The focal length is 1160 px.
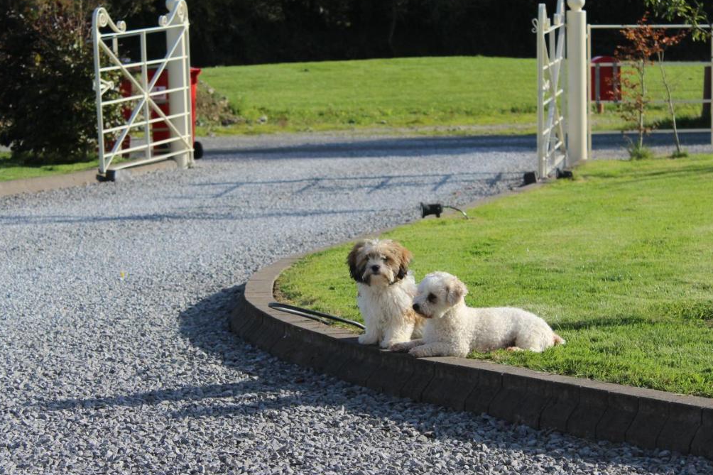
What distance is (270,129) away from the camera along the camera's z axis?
25654 millimetres

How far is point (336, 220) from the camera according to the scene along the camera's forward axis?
1267 cm

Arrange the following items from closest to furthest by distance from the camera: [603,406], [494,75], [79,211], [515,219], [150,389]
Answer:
[603,406] → [150,389] → [515,219] → [79,211] → [494,75]

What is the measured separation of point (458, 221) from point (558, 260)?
8.80ft

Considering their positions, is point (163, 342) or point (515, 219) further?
point (515, 219)

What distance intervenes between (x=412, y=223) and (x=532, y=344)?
554cm

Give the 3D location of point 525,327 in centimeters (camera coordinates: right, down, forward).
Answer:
(91, 49, 628)

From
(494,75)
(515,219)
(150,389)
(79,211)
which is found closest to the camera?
(150,389)

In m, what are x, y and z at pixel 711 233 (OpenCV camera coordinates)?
(3.03, -0.04, 9.85)

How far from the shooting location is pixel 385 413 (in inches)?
234

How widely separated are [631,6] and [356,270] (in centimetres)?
3892

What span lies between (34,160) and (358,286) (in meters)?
12.7

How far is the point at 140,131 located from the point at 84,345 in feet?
46.2

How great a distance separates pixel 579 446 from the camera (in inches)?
206

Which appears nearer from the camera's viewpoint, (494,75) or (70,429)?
(70,429)

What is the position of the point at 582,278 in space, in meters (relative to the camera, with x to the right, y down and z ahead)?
(1.61, 0.29, 8.23)

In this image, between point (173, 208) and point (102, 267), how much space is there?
3.69 metres

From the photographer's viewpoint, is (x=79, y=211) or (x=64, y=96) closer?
(x=79, y=211)

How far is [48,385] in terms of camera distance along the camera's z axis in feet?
21.7

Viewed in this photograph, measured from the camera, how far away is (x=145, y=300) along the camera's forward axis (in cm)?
889

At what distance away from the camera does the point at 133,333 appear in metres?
7.87

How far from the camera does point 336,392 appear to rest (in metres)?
6.34

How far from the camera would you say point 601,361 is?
586cm
